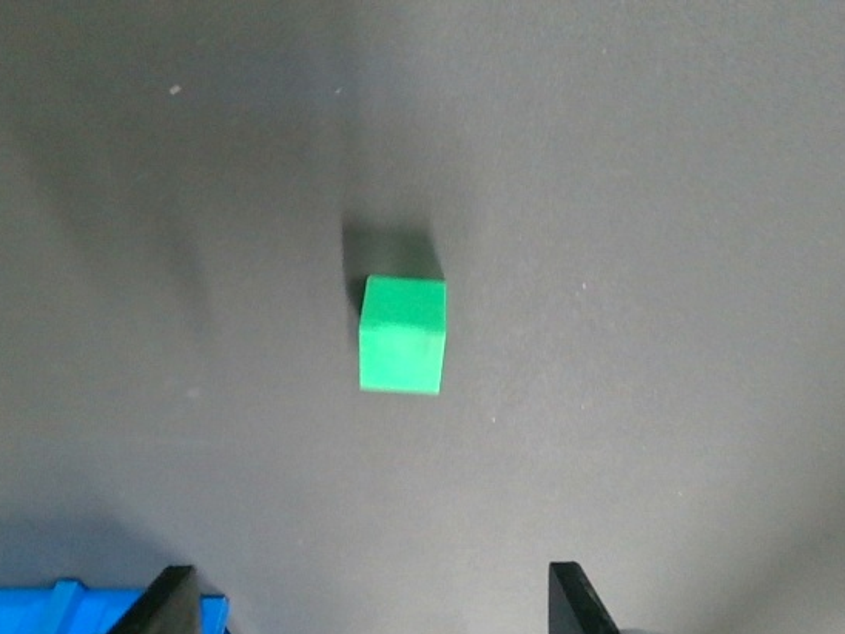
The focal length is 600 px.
What two moves in the plane at right angles to the fingers would put the TCP in line with the green cube? Tell me briefly. Go 0.2 in to the right and 3.1 in up.
If we only count the gripper's forward direction, how far is the green cube from the fingertips? Tell me briefly. That'd be 3.4 in.
